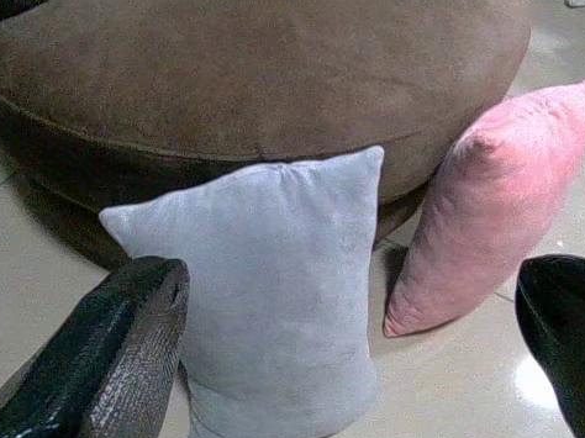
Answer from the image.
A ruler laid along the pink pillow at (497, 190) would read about four hundred one millimetres.
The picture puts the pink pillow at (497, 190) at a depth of five hundred eighty-nine millimetres.
